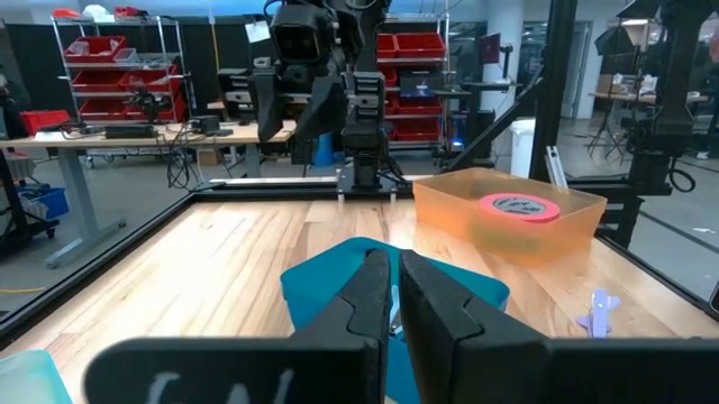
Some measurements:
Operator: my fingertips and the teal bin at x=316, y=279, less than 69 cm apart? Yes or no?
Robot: Yes.
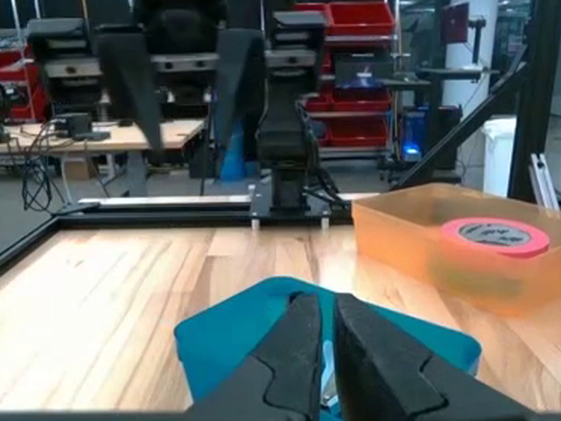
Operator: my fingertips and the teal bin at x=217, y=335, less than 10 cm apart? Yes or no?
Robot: No.
